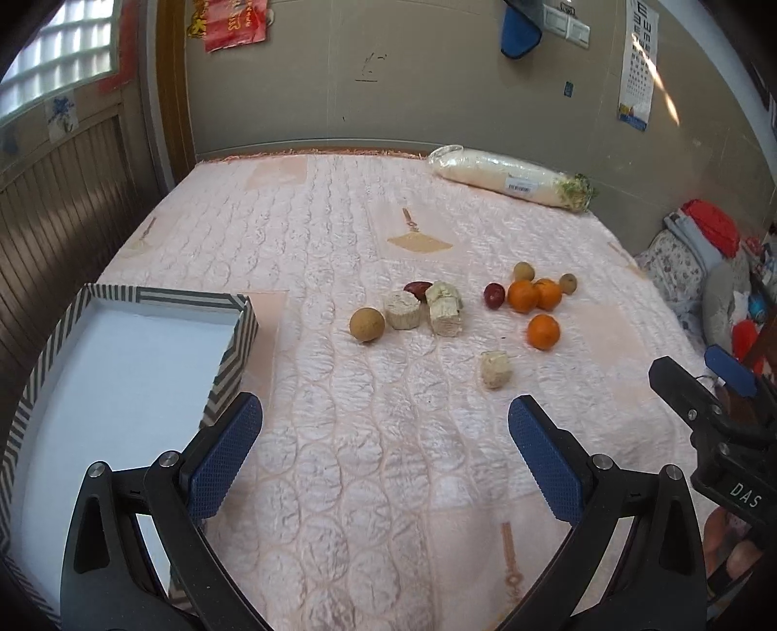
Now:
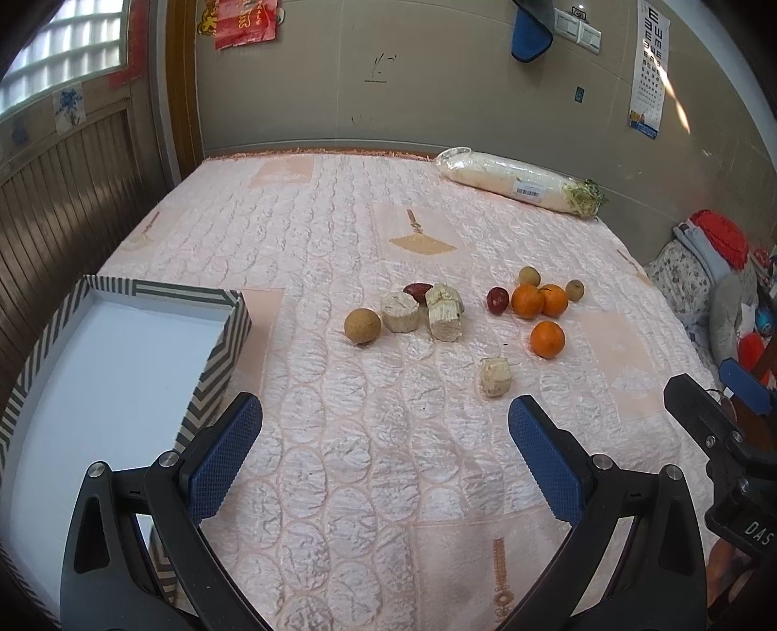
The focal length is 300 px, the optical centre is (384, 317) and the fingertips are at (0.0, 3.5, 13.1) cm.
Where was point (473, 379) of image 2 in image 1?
[474, 372]
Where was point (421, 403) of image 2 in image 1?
[426, 397]
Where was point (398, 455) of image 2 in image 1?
[408, 446]
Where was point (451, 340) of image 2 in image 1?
[452, 336]
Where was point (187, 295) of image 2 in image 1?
[193, 300]
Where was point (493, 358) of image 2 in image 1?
[493, 352]
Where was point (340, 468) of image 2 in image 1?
[353, 462]
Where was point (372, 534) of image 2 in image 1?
[387, 523]
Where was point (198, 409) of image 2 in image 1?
[213, 412]
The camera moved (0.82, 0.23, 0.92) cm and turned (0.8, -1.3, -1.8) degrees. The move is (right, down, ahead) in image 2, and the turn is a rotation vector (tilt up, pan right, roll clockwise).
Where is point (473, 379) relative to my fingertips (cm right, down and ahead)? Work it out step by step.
In image 1: (474, 372)
Lens distortion: small
With the camera's turn undone = (474, 372) rotated by (-0.8, 1.3, 1.8) degrees = (480, 380)
Disparity in x = 480 - 473 = 7 px, too small to triangulate
Depth ≈ 21.6 cm
Right of the camera ≈ 6.7 cm
Down from the camera ≈ 4.7 cm
From the fingertips = (right, down, depth) - fingertips = (6.7, 4.7, 21.6) - (0.0, 3.5, 13.1) = (6.7, 1.2, 8.5) cm
Between the fingers? no
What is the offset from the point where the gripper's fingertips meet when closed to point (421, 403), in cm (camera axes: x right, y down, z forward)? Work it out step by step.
In image 1: (426, 397)
Lens distortion: small
With the camera's turn undone = (426, 397) rotated by (-0.8, 1.3, 1.8) degrees = (431, 403)
Disparity in x = 431 - 421 = 10 px
Pixels from centre = 431 - 384 = 47 px
Depth = (focal length * move right - pixels from centre * move ahead) / disparity = (300 * 0.82 - 47 * 0.92) / 10 = (246 - 43.24) / 10 = 202.76 / 10 = 20.3 cm
Right of the camera ≈ 2.6 cm
Down from the camera ≈ 6.1 cm
From the fingertips = (right, down, depth) - fingertips = (2.6, 6.1, 20.3) - (0.0, 3.5, 13.1) = (2.6, 2.6, 7.2) cm
Between the fingers? no
